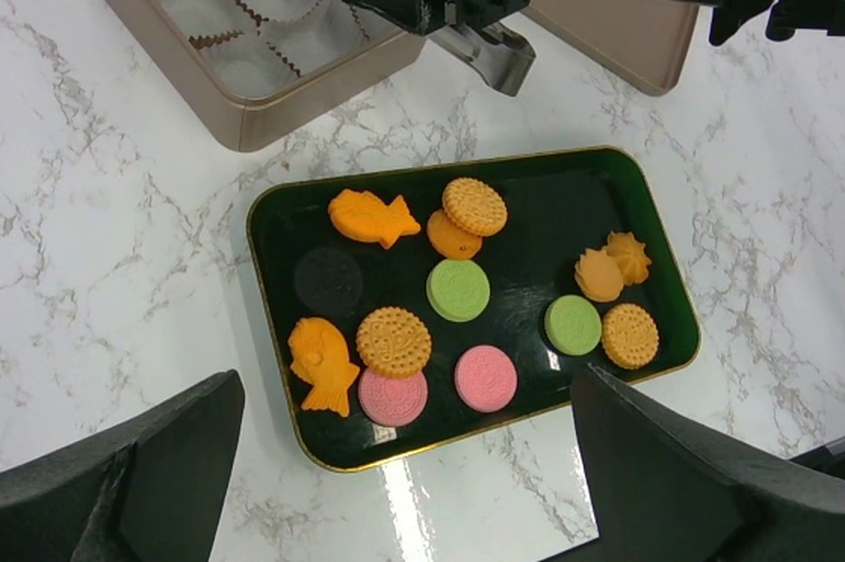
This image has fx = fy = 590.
Suppose someone at the camera is told the round black cookie at <327, 271> is rightward of the orange cookie at <457, 243>. Were they told the truth? No
Which side of the orange cookie at <457, 243> is the round black cookie at <327, 271> on, left or right? Left
